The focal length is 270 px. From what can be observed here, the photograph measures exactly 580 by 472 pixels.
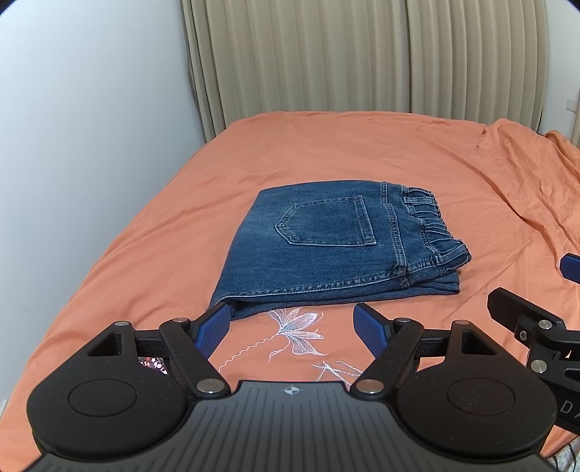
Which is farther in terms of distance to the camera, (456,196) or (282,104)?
(282,104)

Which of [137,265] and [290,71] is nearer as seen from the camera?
[137,265]

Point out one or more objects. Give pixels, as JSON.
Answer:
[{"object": "orange bedsheet", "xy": [326, 153]}]

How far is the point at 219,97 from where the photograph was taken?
1656 millimetres

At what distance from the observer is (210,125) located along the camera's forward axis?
1.75 m

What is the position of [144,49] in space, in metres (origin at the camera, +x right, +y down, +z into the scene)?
(-0.807, -1.056, 1.041)

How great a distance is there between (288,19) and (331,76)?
0.47 metres

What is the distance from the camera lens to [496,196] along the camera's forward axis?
491 millimetres

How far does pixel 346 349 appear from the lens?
257 mm

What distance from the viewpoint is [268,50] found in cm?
142.7

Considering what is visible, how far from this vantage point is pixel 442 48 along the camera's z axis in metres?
1.14

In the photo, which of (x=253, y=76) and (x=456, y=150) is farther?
(x=253, y=76)

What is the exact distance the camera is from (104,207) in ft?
3.23

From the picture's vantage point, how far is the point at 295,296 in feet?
0.98

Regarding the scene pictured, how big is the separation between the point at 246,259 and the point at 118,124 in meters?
1.16

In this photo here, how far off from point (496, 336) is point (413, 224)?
19.0 centimetres

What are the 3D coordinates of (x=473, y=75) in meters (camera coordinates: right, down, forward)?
(1.116, -1.034, 1.163)

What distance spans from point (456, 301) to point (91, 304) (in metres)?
0.50
